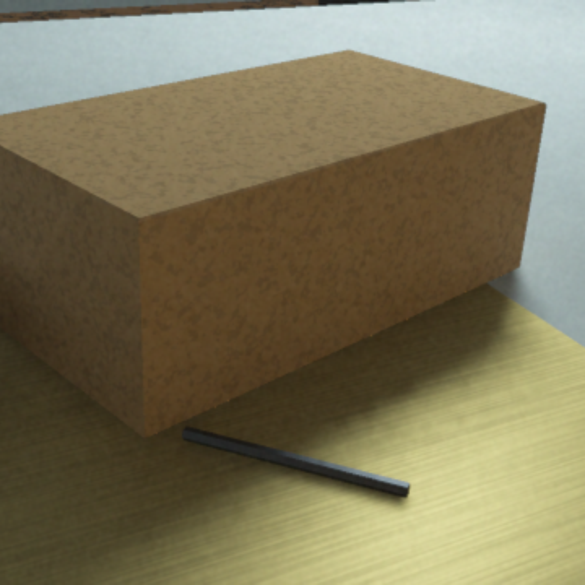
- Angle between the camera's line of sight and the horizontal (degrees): 27
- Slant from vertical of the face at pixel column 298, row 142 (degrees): 90
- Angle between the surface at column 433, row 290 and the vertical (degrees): 0
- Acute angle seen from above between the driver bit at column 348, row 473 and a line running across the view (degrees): 20
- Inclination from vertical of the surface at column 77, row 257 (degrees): 0
